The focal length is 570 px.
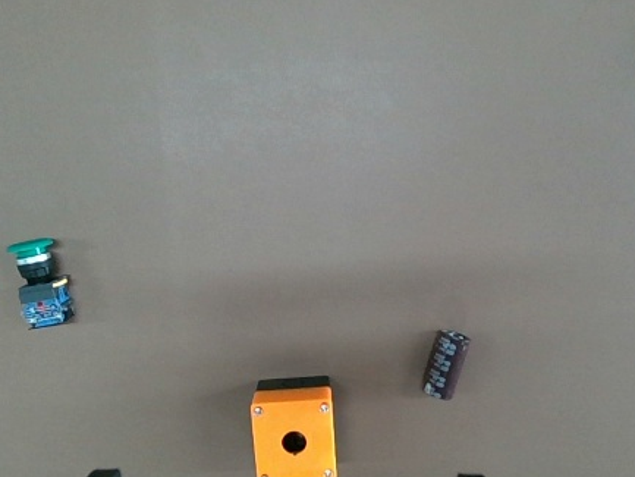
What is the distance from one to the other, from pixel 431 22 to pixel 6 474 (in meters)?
0.599

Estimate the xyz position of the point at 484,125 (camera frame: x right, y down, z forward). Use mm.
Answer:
(153, -103, 522)

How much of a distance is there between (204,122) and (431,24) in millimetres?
220

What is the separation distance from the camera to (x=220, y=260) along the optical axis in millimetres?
537

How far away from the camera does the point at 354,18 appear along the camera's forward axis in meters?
0.512

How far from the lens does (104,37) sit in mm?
515

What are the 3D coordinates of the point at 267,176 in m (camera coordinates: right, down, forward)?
(-0.045, -0.056, 0.528)

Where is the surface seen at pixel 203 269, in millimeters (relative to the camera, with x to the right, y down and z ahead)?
(-108, 30, 539)

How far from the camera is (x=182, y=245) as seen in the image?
53.6cm

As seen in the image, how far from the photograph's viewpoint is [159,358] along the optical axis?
0.548 metres

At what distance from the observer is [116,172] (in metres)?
0.529

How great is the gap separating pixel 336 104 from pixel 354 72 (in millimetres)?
32

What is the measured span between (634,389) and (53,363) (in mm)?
577

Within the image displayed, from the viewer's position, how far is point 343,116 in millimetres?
522

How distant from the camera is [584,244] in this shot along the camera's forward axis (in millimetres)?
534

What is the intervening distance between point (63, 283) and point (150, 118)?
0.561 ft

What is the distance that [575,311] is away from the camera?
1.777ft
